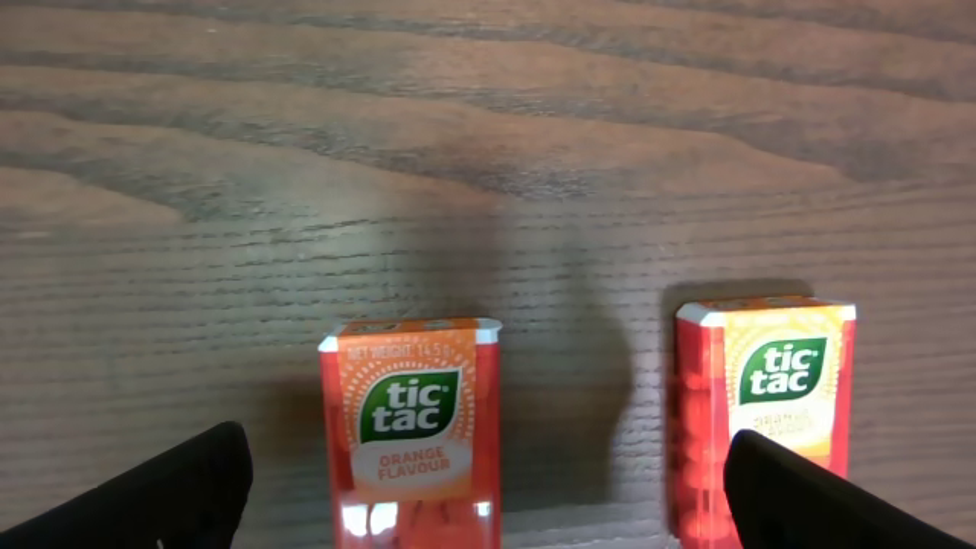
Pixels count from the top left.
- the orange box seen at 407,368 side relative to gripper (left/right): Left.
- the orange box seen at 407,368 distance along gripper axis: 1.4cm.
